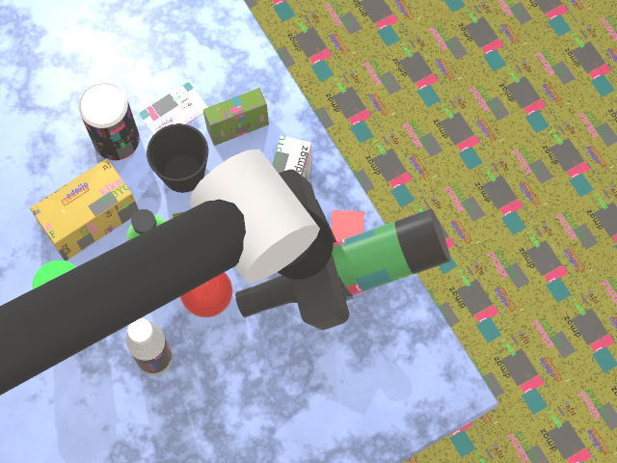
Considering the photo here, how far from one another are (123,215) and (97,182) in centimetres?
6.5

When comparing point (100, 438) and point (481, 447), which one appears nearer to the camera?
point (100, 438)

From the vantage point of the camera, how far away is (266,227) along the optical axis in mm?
1070

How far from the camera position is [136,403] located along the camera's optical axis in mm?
1710

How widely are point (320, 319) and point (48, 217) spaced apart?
618mm

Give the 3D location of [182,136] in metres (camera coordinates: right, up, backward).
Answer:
(-0.174, 0.131, -1.782)

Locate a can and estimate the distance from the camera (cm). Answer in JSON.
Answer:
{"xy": [109, 122], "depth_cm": 171.3}

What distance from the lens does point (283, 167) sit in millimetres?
1742

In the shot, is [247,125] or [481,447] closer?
[247,125]

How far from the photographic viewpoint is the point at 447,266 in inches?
108.72

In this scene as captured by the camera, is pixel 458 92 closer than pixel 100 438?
No

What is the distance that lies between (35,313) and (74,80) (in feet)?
3.10

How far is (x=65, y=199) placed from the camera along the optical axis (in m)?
1.73

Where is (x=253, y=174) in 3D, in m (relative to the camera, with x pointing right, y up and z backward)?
(-0.047, 0.048, -1.089)

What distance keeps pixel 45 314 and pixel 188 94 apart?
3.010 feet

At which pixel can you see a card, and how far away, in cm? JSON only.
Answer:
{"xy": [174, 108], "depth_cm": 185.1}

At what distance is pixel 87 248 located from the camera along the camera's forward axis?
1.78 metres

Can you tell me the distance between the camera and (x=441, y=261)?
4.415 feet

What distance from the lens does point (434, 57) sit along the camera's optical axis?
2927 millimetres
